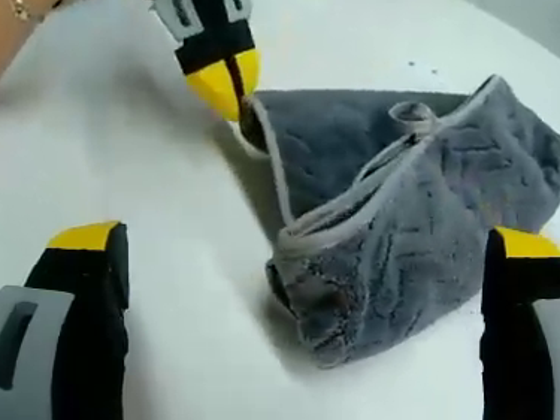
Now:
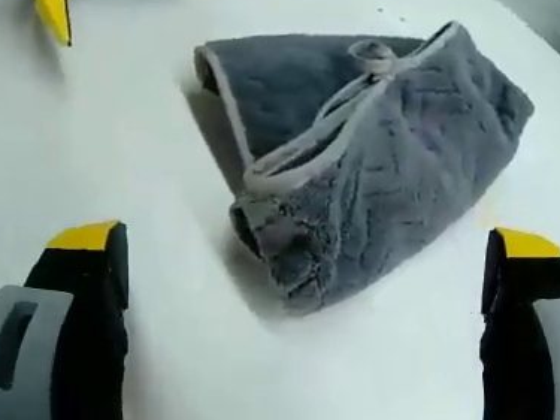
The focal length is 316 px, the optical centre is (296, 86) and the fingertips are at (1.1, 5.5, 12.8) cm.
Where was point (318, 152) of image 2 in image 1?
[352, 214]
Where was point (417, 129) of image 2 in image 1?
[457, 188]
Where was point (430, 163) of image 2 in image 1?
[468, 222]
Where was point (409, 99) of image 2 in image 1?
[448, 158]
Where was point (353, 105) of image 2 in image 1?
[391, 166]
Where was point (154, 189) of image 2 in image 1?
[194, 248]
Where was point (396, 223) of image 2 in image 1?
[429, 282]
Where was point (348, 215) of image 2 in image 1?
[380, 275]
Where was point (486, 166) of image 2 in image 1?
[527, 221]
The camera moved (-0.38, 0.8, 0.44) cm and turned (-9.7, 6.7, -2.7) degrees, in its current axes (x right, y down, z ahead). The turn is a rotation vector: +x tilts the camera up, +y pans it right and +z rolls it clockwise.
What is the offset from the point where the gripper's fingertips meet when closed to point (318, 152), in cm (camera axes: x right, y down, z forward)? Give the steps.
Match in image 1: (352, 214)
Lens distortion: too large to triangulate
Estimated depth ≈ 13.3 cm
Right of the camera = (x − centre x) × depth / focal length = (318 − 296) × 13.3 / 316 = 0.9 cm
Down from the camera = (y − centre y) × depth / focal length = (152 − 86) × 13.3 / 316 = 2.8 cm
From the fingertips = (right, down, depth) − fingertips = (0.9, 2.8, 13.3) − (1.1, 5.5, 12.8) = (-0.2, -2.7, 0.5) cm
Would the fingertips close on that exact spot? no
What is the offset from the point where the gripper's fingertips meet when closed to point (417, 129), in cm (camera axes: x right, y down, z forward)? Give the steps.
Match in image 1: (457, 188)
Lens distortion: too large to triangulate
Estimated depth ≈ 18.3 cm
Right of the camera ≈ 7.4 cm
Down from the camera ≈ 2.6 cm
From the fingertips = (right, down, depth) − fingertips = (7.4, 2.6, 18.3) − (1.1, 5.5, 12.8) = (6.3, -2.9, 5.5) cm
Would the fingertips close on that exact spot? no
